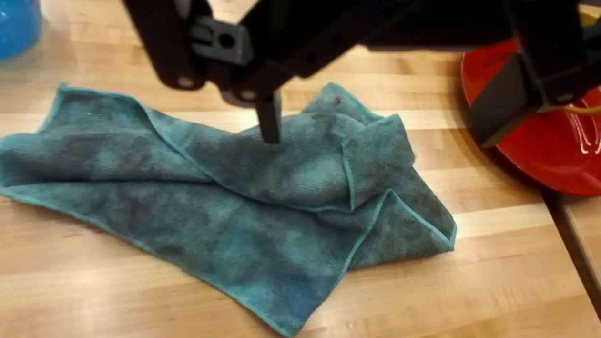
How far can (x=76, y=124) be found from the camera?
0.768ft

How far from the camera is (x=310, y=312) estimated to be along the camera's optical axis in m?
0.220

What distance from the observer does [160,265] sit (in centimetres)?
21.7

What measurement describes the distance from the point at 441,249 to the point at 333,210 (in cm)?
8.7

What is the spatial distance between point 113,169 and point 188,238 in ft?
0.203

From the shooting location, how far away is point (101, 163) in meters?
0.213

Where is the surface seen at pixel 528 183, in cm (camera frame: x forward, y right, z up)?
(32.6, 21.3, -1.4)

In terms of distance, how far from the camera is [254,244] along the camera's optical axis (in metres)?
0.227

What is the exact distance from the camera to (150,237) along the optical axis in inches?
8.42

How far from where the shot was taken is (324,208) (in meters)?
0.238

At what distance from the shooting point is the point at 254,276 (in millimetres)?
221

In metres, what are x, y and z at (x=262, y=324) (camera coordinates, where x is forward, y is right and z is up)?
(0.219, -0.024, -0.098)

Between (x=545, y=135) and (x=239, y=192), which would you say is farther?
(x=545, y=135)

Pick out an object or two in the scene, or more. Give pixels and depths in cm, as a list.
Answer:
- red plate (556, 141): 35.2 cm
- crumpled teal cloth (260, 199): 22.9 cm

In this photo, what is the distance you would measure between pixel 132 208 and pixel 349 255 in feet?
0.464

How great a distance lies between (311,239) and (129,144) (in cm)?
13.3

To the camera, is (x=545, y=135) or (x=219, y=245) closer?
(x=219, y=245)
